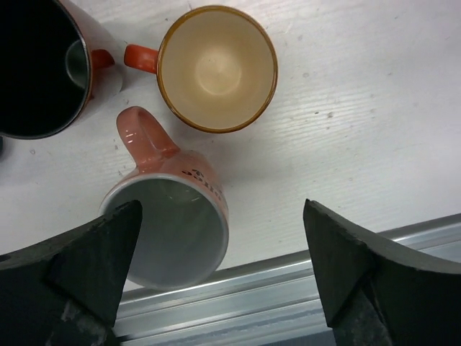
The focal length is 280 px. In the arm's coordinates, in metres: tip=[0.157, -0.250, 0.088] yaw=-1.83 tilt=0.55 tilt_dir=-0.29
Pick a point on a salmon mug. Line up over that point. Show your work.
Salmon mug: at (173, 224)
Where the gripper would land: (221, 177)
Gap right in the image ≈ -0.032 m
Gap up in the image ≈ -0.020 m
Image right, in the arm's axes = (cos(yaw), sin(yaw)) = (cos(-1.83), sin(-1.83)) = (-0.256, -0.967)
Image up, in the arm's axes = (-sin(yaw), cos(yaw)) = (0.967, -0.256)
Move = gap right × image right + gap up × image up = -0.032 × (-0.256, -0.967) + (-0.020) × (0.967, -0.256) = (-0.011, 0.036) m
Goal = tip + move = (0.157, -0.250) + (-0.011, 0.036) = (0.146, -0.214) m
Distance to move = √((-0.011)² + 0.036²) = 0.038 m
Lined up to begin with (within 0.02 m)? 0.038 ≥ 0.02, so no
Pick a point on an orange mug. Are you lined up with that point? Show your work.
Orange mug: at (217, 68)
Where the gripper would land: (221, 177)
Gap right in the image ≈ -0.003 m
Gap up in the image ≈ 0.081 m
Image right, in the arm's axes = (cos(yaw), sin(yaw)) = (cos(-1.83), sin(-1.83)) = (-0.256, -0.967)
Image up, in the arm's axes = (-sin(yaw), cos(yaw)) = (0.967, -0.256)
Move = gap right × image right + gap up × image up = -0.003 × (-0.256, -0.967) + 0.081 × (0.967, -0.256) = (0.079, -0.018) m
Goal = tip + move = (0.157, -0.250) + (0.079, -0.018) = (0.236, -0.268) m
Distance to move = √(0.079² + (-0.018)²) = 0.081 m
Lined up (within 0.02 m)? 0.081 ≥ 0.02, so no
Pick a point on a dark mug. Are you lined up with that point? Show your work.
Dark mug: at (39, 65)
Where the gripper would land: (221, 177)
Gap right in the image ≈ -0.105 m
Gap up in the image ≈ 0.081 m
Image right, in the arm's axes = (cos(yaw), sin(yaw)) = (cos(-1.83), sin(-1.83)) = (-0.256, -0.967)
Image up, in the arm's axes = (-sin(yaw), cos(yaw)) = (0.967, -0.256)
Move = gap right × image right + gap up × image up = -0.105 × (-0.256, -0.967) + 0.081 × (0.967, -0.256) = (0.105, 0.081) m
Goal = tip + move = (0.157, -0.250) + (0.105, 0.081) = (0.262, -0.169) m
Distance to move = √(0.105² + 0.081²) = 0.133 m
Lined up (within 0.02 m)? 0.133 ≥ 0.02, so no
